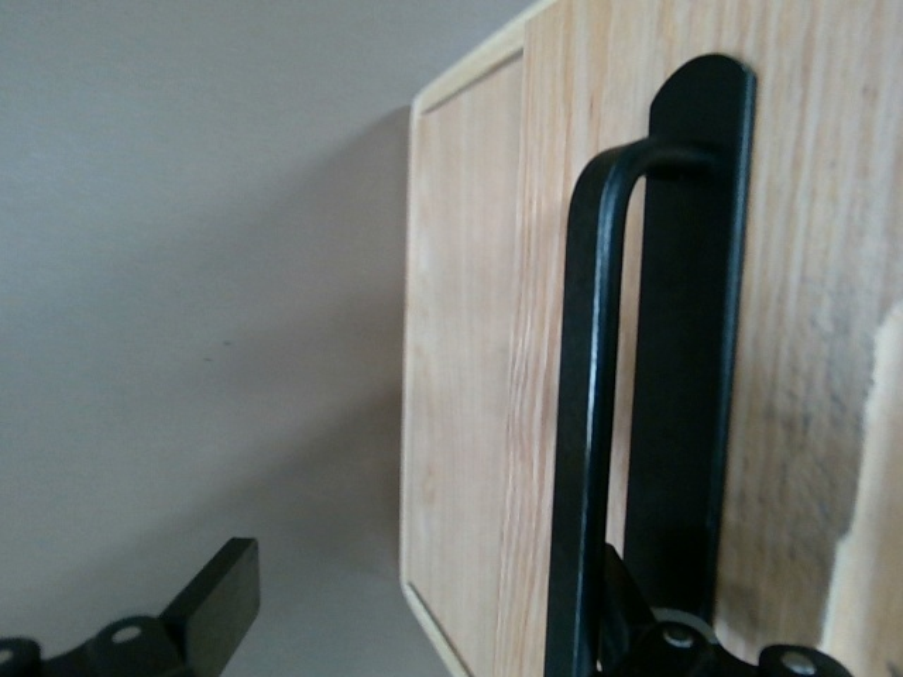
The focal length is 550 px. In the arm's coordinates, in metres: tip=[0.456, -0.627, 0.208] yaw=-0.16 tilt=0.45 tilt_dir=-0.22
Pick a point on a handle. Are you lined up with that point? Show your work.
Handle: at (587, 423)
Going straight down, the gripper lands at: (294, 375)
Offset right in the picture ≈ 0.022 m
Offset up in the picture ≈ 0.042 m (measured parallel to the ground, though from here the point appears below the landing spot)
Picture right, in the arm's axes = (cos(yaw), sin(yaw)) = (cos(-0.16), sin(-0.16)) = (0.987, -0.159)
Picture up, in the arm's axes = (-sin(yaw), cos(yaw)) = (0.159, 0.987)
Move = offset right × picture right + offset up × picture up = 0.022 × (0.987, -0.159) + 0.042 × (0.159, 0.987) = (0.028, 0.038) m
Target = tip + move = (0.456, -0.627) + (0.028, 0.038) = (0.484, -0.589) m
Length of the move = √(0.028² + 0.038²) = 0.047 m
Lined up (within 0.02 m)? 0.047 ≥ 0.02, so no
